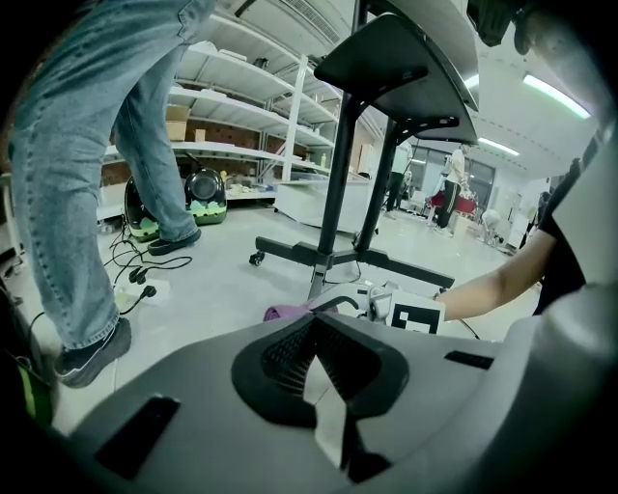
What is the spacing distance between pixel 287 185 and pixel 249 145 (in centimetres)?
110.1

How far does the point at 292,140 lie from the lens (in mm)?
1474

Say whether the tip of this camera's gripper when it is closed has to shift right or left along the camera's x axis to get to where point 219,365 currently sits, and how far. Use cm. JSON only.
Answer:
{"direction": "left", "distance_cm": 4.7}

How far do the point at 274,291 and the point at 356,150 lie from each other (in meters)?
4.953

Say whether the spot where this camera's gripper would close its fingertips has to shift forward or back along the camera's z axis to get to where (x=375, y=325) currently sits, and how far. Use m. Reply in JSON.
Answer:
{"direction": "back", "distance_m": 0.025}

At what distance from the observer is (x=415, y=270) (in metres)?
0.516

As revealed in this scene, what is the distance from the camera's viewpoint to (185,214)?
553 millimetres

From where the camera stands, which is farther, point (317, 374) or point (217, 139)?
point (217, 139)

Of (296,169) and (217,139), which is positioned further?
(296,169)

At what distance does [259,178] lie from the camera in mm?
1961

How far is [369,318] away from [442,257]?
1.343 m

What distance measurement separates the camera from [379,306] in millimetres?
161

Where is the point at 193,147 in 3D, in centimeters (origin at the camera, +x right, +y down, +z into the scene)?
(-89.5, -73.3, 81.9)

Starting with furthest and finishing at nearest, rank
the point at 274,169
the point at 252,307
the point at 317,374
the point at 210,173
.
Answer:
the point at 274,169 > the point at 210,173 > the point at 252,307 > the point at 317,374

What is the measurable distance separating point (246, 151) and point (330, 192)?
1233 mm

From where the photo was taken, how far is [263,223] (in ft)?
3.708

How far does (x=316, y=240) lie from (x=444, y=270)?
0.915m

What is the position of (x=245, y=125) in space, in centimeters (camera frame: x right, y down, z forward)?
(-83.0, -150.4, 149.0)

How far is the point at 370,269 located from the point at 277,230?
0.677 m

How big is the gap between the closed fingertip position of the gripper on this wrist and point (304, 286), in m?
0.427

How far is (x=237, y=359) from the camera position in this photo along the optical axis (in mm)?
51

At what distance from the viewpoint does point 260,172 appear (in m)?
1.926

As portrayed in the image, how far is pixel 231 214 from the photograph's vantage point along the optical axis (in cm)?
125.5

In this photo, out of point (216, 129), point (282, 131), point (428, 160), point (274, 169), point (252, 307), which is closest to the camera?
point (252, 307)

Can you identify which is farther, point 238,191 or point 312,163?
point 312,163

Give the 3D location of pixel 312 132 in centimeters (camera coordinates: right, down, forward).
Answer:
(2.9, -147.3, 168.3)

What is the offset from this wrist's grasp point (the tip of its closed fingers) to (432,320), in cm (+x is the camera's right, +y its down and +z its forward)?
(11.9, 2.9, 0.4)
